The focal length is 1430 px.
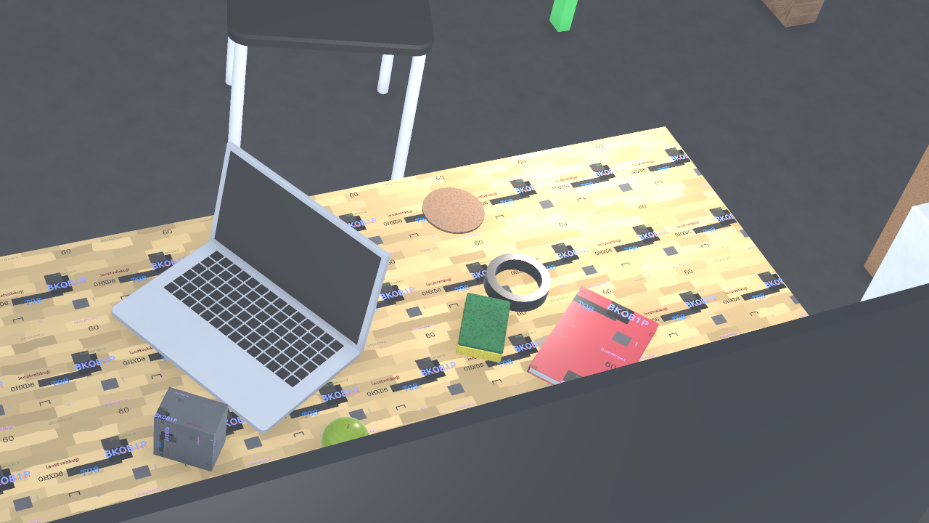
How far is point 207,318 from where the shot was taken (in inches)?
83.46

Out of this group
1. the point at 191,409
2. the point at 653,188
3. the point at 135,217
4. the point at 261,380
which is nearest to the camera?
the point at 191,409

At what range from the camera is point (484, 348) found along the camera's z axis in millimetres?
2151

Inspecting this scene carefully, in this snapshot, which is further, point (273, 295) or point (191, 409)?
point (273, 295)

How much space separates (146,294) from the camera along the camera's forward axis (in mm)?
2133

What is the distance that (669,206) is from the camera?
2477mm

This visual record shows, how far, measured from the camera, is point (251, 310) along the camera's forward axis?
214.4 cm

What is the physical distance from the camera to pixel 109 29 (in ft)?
11.90

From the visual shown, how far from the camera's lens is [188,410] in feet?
6.27

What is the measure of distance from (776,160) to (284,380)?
78.94 inches

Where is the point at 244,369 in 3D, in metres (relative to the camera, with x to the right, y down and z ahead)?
(-0.316, 0.155, 2.068)

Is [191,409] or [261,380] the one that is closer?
[191,409]

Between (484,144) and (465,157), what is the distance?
76 mm

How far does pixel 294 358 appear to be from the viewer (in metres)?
2.10

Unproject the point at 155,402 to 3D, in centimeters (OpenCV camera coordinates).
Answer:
(-43.4, 19.8, 201.7)

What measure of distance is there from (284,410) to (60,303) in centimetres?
37.9

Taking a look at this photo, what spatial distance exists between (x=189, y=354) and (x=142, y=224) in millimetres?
1184

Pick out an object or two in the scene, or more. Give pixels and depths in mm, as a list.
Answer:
- sponge (483, 327): 2178 mm
- book (591, 339): 2216 mm
